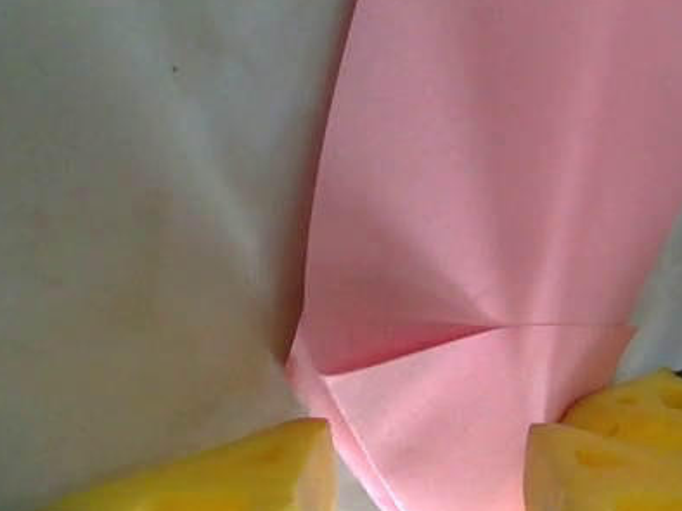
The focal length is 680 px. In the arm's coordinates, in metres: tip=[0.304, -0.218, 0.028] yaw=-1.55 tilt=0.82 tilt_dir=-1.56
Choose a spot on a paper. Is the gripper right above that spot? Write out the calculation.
Paper: pixel (558, 97)
Spot straight below the gripper: (365, 408)
Error right in the image: about 0.043 m
Error up in the image: about 0.038 m
Image right, in the arm's axes = (cos(yaw), sin(yaw)) = (cos(-1.55), sin(-1.55)) = (0.021, -1.000)
Image up, in the arm's axes = (-sin(yaw), cos(yaw)) = (1.000, 0.021)
Move = error right * image right + error up * image up = 0.043 * (0.021, -1.000) + 0.038 * (1.000, 0.021) = (0.039, -0.042) m
Target = tip + move = (0.304, -0.218) + (0.039, -0.042) = (0.343, -0.260) m
Length of the move = sqrt(0.039^2 + (-0.042)^2) = 0.057 m
Lined up (within 0.02 m)? 0.057 >= 0.02, so no
